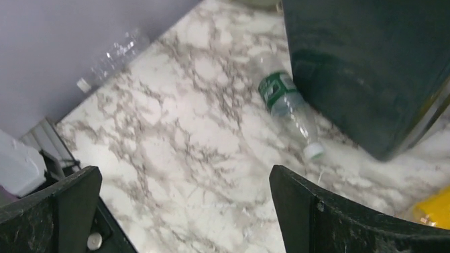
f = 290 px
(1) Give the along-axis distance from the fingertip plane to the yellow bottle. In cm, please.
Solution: Roughly 7 centimeters
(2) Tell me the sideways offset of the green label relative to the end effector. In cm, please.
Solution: Right: 15 centimeters
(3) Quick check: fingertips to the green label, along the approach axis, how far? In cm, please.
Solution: Roughly 30 centimeters
